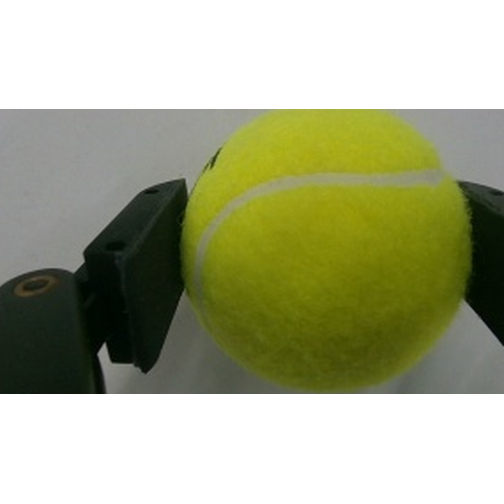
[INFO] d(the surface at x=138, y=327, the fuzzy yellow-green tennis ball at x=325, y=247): 41 millimeters
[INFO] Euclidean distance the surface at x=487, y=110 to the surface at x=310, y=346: 118 millimeters
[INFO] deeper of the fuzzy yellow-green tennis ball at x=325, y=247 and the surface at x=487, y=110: the surface at x=487, y=110
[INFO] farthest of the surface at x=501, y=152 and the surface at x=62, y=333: the surface at x=501, y=152
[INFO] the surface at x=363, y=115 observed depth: 77 millimeters
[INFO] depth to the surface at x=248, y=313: 76 millimeters
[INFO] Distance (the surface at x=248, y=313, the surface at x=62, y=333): 32 millimeters
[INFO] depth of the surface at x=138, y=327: 80 millimeters
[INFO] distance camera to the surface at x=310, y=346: 74 millimeters
